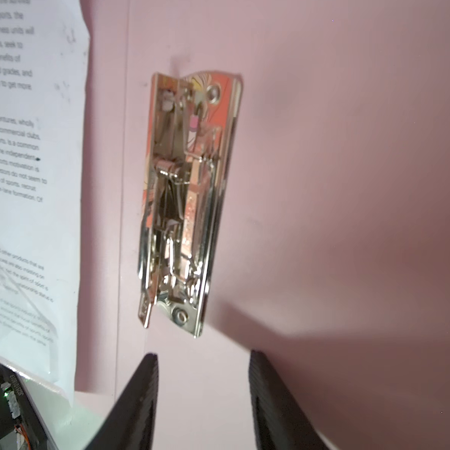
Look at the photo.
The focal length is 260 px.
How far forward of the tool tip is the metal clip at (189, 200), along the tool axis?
About 3.2 cm along the axis.
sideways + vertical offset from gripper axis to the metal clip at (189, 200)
It's 0.4 cm left and 4.9 cm up.
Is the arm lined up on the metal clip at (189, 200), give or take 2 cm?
No.
